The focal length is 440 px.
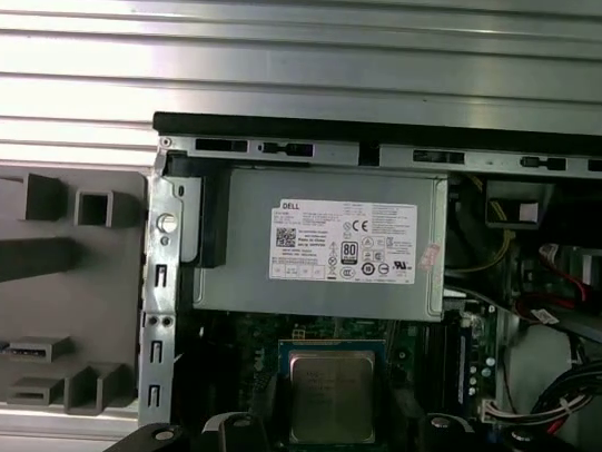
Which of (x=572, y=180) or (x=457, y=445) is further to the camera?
(x=572, y=180)

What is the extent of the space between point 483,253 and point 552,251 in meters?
0.074

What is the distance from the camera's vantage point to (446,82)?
392 millimetres

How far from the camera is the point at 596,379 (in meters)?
0.307

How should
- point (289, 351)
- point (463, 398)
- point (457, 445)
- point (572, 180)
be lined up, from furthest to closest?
point (463, 398), point (572, 180), point (289, 351), point (457, 445)

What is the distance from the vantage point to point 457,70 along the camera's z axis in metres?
0.392

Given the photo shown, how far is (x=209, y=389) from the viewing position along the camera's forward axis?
0.236 metres

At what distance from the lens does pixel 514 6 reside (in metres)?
0.391

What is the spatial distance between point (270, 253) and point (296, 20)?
0.257 metres

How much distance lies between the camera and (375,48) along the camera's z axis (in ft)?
1.291

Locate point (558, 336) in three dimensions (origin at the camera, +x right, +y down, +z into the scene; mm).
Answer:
(227, 98, 384)

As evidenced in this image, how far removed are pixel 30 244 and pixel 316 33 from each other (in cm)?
29.5

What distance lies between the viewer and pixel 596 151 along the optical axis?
22.1 cm

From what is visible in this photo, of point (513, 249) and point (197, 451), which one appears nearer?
point (197, 451)

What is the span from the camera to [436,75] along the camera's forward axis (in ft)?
1.288

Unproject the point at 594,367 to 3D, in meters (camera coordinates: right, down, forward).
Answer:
(0.209, 0.101, 0.309)

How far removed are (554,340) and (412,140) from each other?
27.4cm
